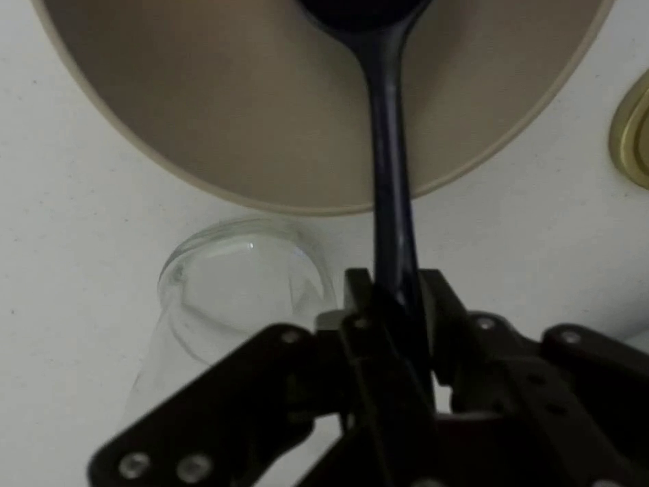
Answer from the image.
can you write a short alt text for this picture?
a robot gripper holds a dark utensil over a beige bowl, with a clear glass nearby on a white surface.

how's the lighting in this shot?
fairly dim

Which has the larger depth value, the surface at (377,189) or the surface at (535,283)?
The surface at (535,283).

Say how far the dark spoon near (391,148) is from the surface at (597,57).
12 centimetres.

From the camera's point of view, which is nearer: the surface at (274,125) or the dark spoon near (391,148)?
The dark spoon near (391,148).

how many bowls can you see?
there's just one bowl.

